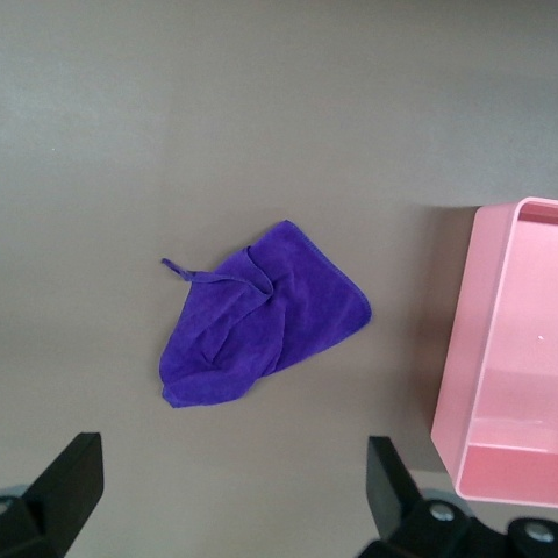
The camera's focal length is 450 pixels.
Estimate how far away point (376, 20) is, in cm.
48.4
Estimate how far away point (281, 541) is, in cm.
60.1
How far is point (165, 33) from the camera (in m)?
0.482
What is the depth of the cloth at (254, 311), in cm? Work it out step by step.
True size: about 22.0 cm
Opposite edges: (170, 338), (349, 281)
Size in pixels = sqrt((349 - 170)^2 + (338 - 281)^2) = 188 px
Distance from the camera = focal length * true size / size in pixels = 450 * 22.0 / 188 = 52.7 cm
